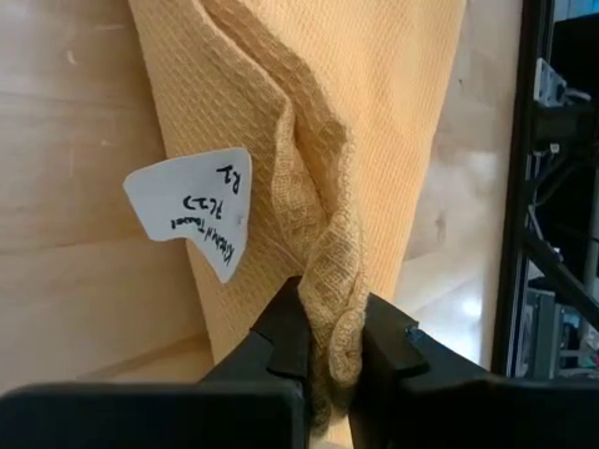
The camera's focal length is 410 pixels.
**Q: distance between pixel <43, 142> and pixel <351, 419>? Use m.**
0.118

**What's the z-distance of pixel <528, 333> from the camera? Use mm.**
611

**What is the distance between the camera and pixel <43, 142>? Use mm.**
121

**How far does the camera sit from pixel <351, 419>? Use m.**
0.081

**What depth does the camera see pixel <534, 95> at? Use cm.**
51.6

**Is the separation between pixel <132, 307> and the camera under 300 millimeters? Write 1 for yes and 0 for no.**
1

